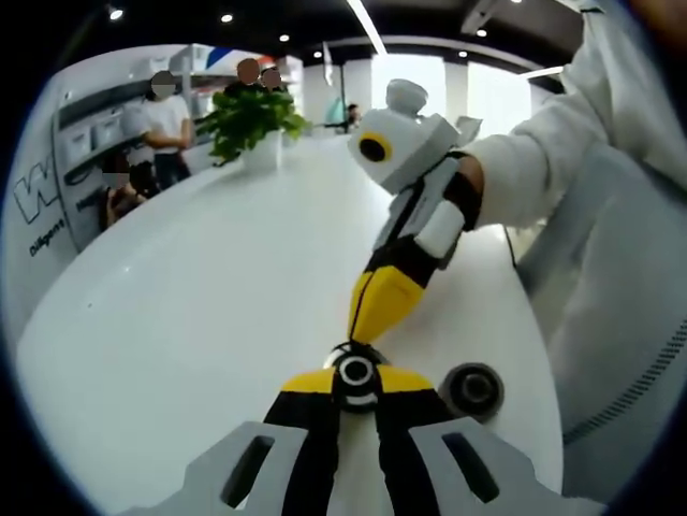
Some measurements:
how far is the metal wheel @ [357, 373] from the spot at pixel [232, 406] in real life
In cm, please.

8.9 cm.

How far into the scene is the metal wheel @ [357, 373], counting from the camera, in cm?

12.2 cm.

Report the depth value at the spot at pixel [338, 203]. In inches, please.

14.6 in.

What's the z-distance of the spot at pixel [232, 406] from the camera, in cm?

11.5 cm.

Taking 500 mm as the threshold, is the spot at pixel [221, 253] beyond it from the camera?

No.

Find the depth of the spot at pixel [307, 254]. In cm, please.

25.4 cm.

